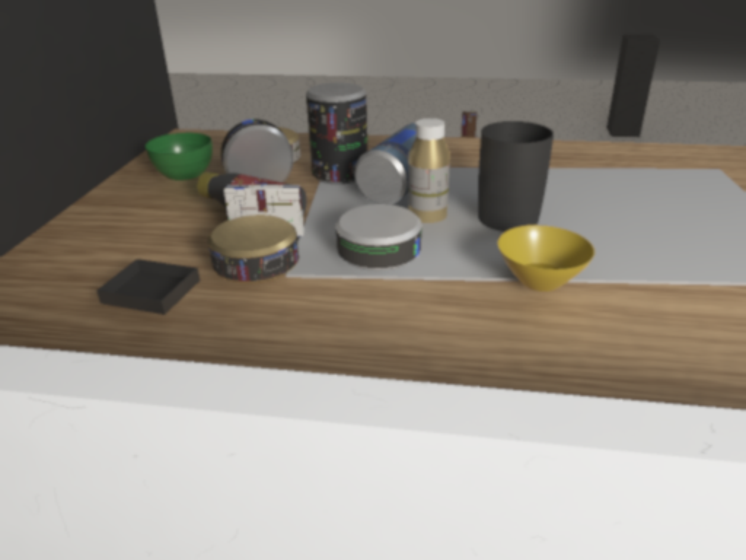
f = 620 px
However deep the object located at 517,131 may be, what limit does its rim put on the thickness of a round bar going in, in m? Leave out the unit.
0.070
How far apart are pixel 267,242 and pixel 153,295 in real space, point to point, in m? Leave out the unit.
0.115
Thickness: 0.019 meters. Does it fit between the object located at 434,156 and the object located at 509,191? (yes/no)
Yes
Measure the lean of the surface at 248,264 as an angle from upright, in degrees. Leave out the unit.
1
